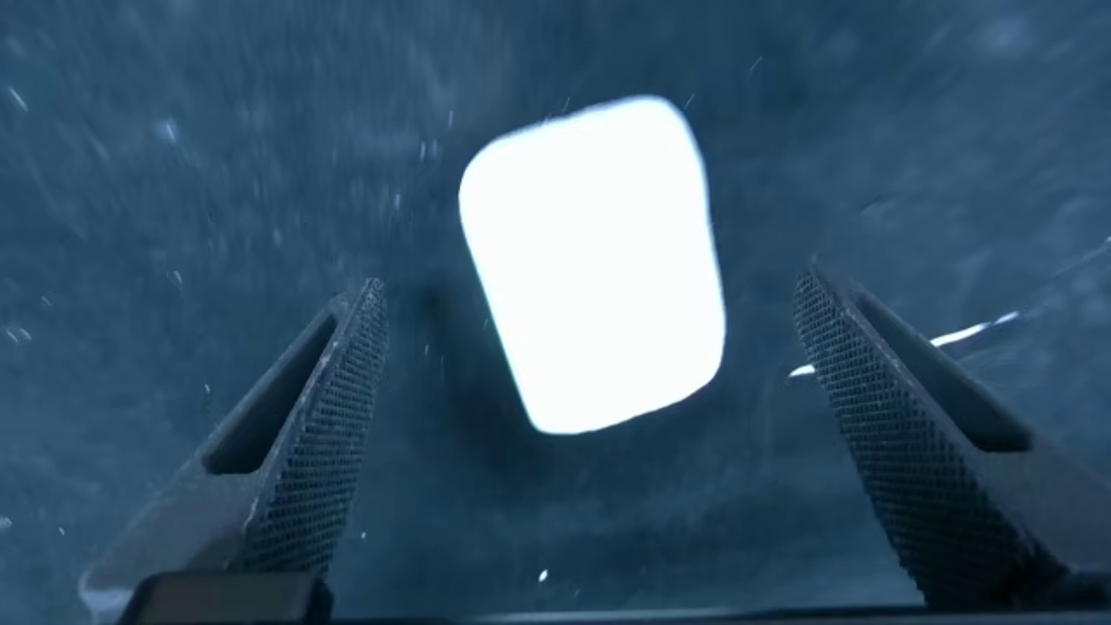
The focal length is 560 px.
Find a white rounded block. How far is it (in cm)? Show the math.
Position in the image: (584, 209)
Edges: (491, 302), (710, 229)
Size in pixels = √((710 − 491)² + (302 − 229)²) = 231 px
True size ≈ 6.2 cm
Distance from the camera = focal length × true size ÷ size in pixels = 560 × 6.2 ÷ 231 = 15.0 cm
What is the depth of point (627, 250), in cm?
14.6
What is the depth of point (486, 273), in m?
0.138
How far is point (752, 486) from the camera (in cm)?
21.1
